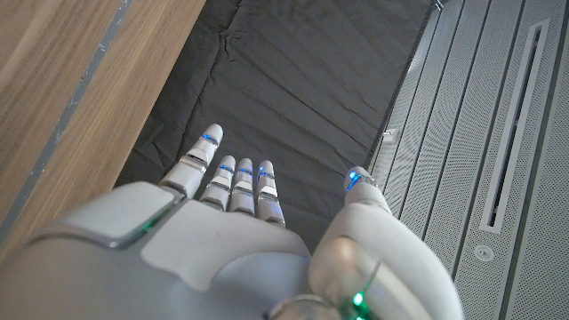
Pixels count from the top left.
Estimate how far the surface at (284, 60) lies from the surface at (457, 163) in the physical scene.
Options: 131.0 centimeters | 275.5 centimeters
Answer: 131.0 centimeters
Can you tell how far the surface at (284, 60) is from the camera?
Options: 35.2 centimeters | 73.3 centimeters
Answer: 73.3 centimeters
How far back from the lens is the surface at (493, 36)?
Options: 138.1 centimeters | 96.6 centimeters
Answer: 138.1 centimeters
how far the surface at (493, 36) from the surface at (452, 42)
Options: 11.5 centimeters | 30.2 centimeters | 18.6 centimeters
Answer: 30.2 centimeters
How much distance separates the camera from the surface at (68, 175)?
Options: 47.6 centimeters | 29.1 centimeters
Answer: 29.1 centimeters
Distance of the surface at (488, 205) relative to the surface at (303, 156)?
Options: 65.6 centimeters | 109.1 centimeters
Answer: 109.1 centimeters
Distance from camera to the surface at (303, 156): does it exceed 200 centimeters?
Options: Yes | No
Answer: No
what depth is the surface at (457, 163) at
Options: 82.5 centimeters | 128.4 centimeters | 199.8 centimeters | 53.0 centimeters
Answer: 128.4 centimeters
